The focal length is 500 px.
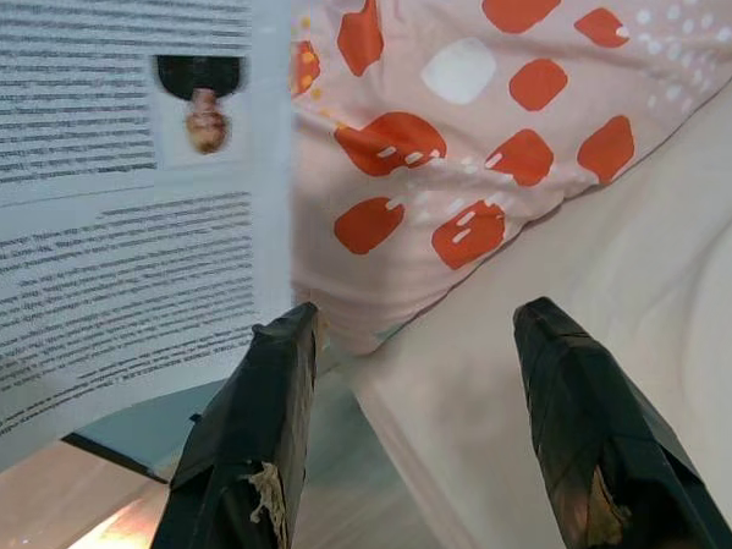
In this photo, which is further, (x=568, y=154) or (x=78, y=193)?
(x=568, y=154)

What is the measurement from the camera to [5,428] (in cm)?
16.8

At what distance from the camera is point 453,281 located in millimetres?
449

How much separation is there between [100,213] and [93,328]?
0.142ft

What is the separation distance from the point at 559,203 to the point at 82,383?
1.277 feet

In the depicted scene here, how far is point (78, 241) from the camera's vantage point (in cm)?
16.0

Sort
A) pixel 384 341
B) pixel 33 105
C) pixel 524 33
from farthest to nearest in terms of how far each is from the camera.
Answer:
pixel 384 341 → pixel 524 33 → pixel 33 105

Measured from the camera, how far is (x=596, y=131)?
0.406 metres

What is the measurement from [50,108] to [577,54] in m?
0.376

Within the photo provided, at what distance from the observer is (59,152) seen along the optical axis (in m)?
0.145

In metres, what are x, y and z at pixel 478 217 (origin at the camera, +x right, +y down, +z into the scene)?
(0.094, -0.048, 0.409)

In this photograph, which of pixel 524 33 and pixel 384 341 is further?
pixel 384 341

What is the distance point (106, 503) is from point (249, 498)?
113.5 centimetres

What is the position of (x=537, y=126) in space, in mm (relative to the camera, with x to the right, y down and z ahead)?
(138, -119, 392)

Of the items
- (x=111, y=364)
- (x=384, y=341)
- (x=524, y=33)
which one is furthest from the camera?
(x=384, y=341)

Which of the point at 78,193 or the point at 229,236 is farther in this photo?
the point at 229,236

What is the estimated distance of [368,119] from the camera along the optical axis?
379 millimetres

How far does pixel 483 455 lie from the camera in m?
0.364

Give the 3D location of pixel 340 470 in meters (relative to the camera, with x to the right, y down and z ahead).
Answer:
(-0.044, 0.340, 0.868)

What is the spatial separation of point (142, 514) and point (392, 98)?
0.920 meters

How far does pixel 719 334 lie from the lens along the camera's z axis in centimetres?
33.7

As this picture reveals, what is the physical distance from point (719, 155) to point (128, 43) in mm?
460

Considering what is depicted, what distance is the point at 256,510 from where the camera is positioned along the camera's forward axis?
2.55 inches
